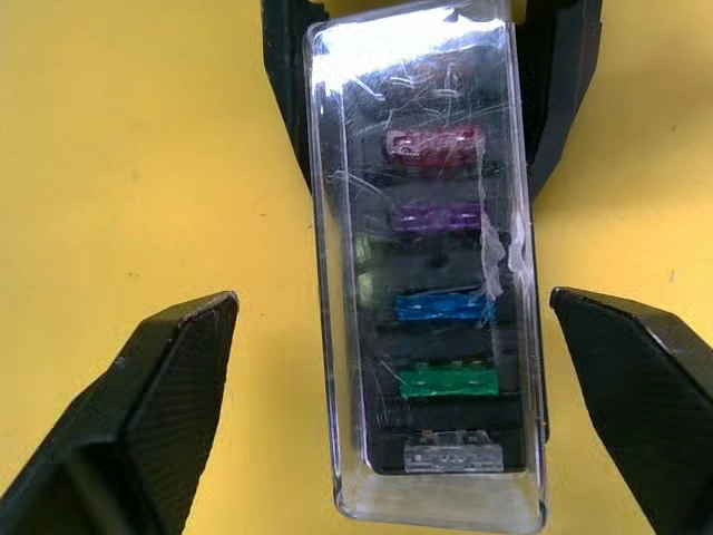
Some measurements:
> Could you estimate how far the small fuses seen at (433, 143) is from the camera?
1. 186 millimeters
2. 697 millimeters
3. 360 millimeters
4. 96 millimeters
4.
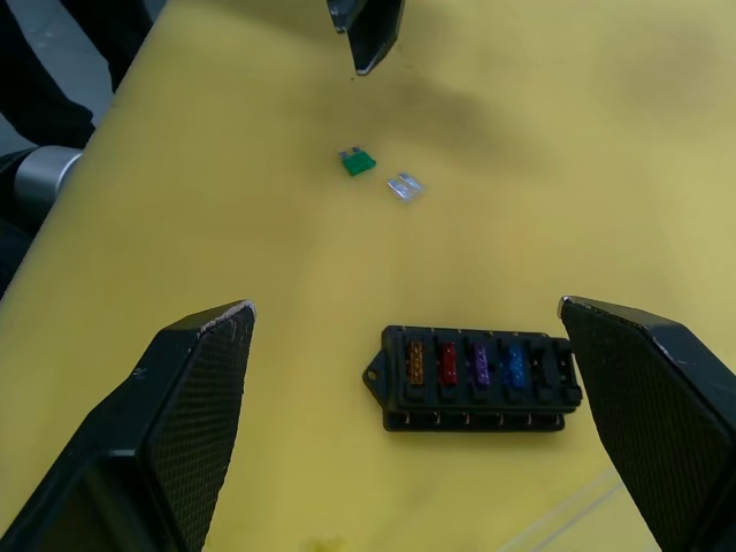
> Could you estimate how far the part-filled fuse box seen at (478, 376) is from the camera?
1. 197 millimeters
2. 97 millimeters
1.
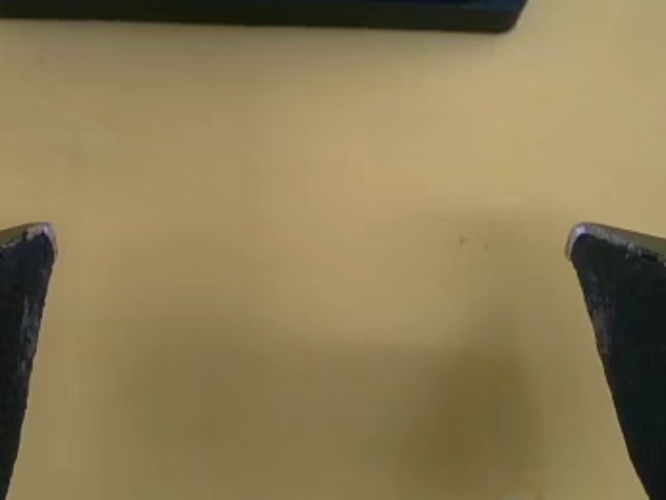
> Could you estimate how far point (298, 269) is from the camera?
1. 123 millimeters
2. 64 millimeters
1.
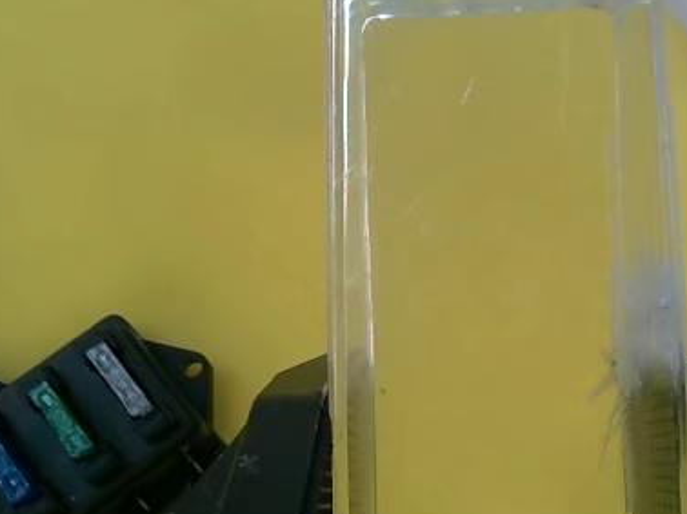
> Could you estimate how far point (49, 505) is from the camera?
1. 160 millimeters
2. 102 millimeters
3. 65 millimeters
1.
